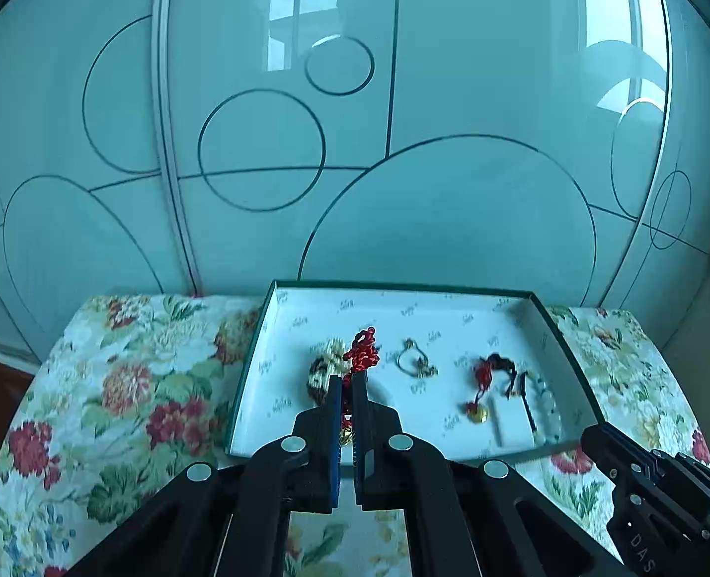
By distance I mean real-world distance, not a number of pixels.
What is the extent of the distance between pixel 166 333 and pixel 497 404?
372 millimetres

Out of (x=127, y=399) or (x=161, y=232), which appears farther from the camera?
(x=161, y=232)

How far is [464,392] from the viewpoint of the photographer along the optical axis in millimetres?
270

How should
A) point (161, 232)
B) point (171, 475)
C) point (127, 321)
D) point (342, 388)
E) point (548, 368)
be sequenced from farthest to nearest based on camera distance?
1. point (161, 232)
2. point (127, 321)
3. point (548, 368)
4. point (171, 475)
5. point (342, 388)

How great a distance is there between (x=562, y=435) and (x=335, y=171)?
37.1 centimetres

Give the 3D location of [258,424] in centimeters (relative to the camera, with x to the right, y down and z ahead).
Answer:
(-8.2, 11.4, 23.1)

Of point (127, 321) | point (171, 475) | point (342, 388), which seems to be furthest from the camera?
point (127, 321)

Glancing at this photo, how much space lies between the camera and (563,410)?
0.25m

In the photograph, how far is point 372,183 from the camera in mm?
339

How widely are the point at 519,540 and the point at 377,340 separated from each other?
0.28 metres

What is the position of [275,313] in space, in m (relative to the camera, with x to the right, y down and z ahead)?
(-0.092, 0.029, 0.342)

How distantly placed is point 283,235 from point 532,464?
0.37m

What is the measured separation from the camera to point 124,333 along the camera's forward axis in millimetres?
302

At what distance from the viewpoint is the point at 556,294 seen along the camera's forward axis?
17.37 inches

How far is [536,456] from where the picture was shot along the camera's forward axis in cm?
19.8

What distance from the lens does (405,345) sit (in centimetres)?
31.9

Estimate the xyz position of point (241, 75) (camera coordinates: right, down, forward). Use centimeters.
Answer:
(-12.0, -23.2, 25.3)

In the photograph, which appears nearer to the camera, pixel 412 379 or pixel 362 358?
pixel 362 358

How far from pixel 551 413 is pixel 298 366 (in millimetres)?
261

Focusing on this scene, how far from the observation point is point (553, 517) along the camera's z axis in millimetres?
43

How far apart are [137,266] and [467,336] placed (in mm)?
479

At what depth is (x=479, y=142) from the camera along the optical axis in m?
0.31

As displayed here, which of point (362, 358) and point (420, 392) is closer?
point (362, 358)
